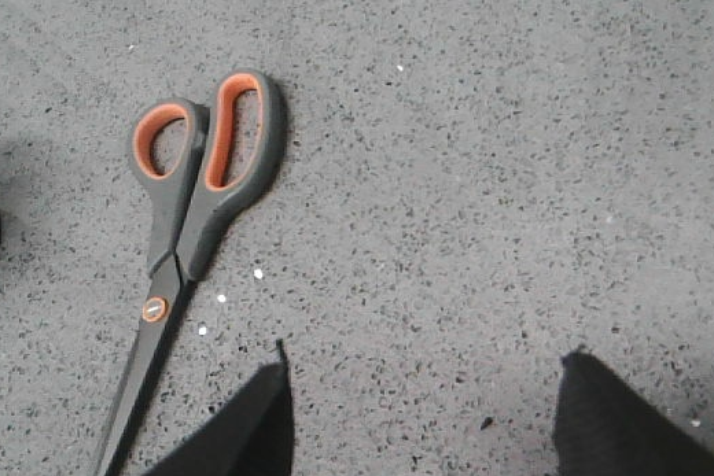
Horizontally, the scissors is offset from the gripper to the left.
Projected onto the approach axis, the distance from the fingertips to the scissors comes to 179 mm.
